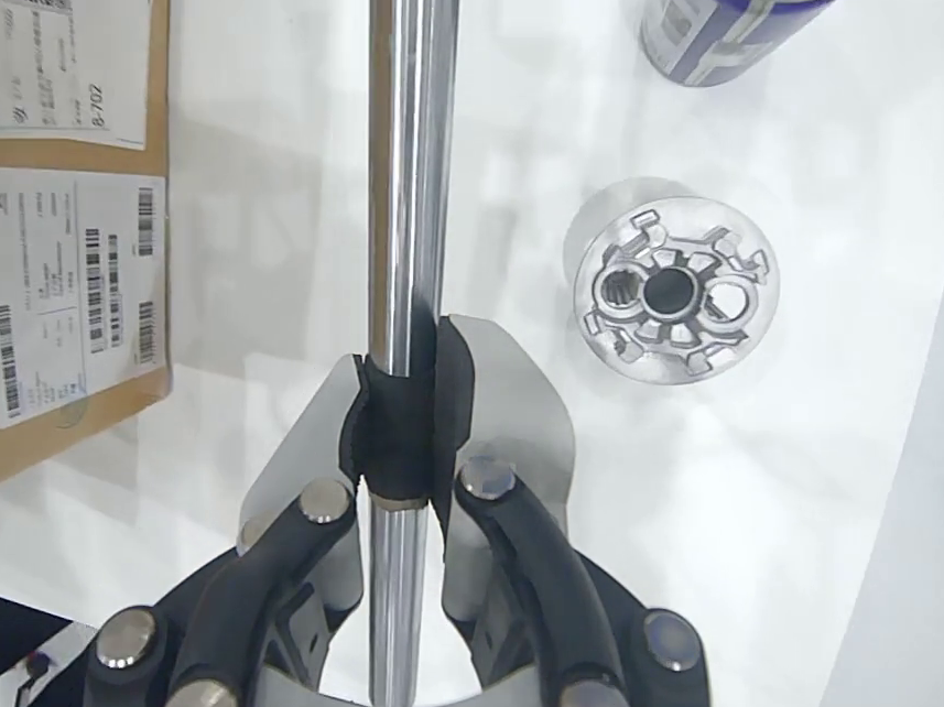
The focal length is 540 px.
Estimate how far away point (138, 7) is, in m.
0.232
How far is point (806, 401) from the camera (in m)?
0.215
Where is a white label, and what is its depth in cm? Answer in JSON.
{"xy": [68, 247], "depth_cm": 22.4}
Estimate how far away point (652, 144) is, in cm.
20.6
